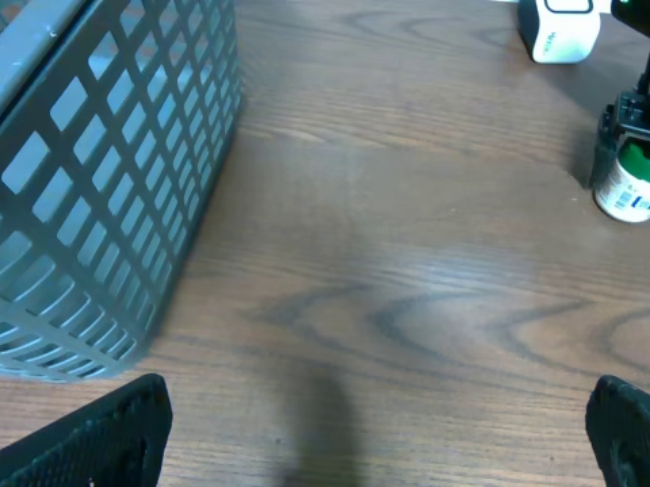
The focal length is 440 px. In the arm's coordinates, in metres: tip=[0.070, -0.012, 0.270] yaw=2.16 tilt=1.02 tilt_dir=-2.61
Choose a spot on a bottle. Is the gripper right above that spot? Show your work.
Bottle: at (633, 194)
Spot straight below the gripper: (341, 485)
Gap right in the image ≈ 0.284 m
Gap up in the image ≈ 0.261 m
Image right, in the arm's axes = (cos(yaw), sin(yaw)) = (cos(2.16), sin(2.16)) = (-0.556, 0.831)
Image up, in the arm's axes = (-sin(yaw), cos(yaw)) = (-0.831, -0.556)
Move = gap right × image right + gap up × image up = 0.284 × (-0.556, 0.831) + 0.261 × (-0.831, -0.556) = (-0.375, 0.091) m
Goal = tip + move = (0.070, -0.012) + (-0.375, 0.091) = (-0.305, 0.079) m
Distance to move = √((-0.375)² + 0.091²) = 0.386 m
Lined up (within 0.02 m)? 0.386 ≥ 0.02, so no
